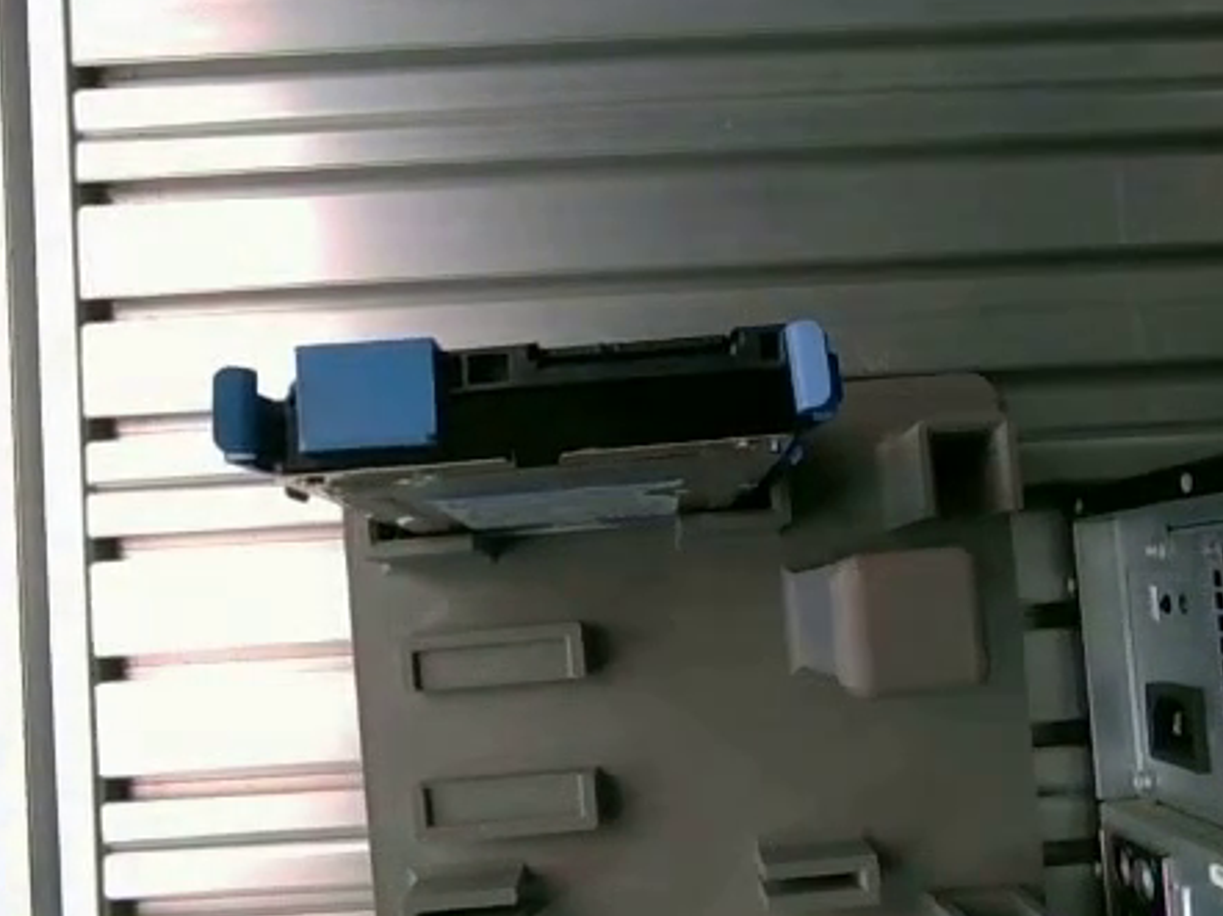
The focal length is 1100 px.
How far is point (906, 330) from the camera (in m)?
0.368
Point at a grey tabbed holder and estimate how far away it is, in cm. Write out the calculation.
Position in the image: (740, 731)
Opposite edges: (362, 744), (1024, 691)
Span in the image = sqrt((1024 - 362)**2 + (744 - 691)**2) = 664 px
Real span ~ 21.7 cm
Distance from the camera = focal length * real span / span in the image = 1100 * 21.7 / 664 = 35.9 cm
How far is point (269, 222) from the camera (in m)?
0.365
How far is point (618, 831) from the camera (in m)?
0.354
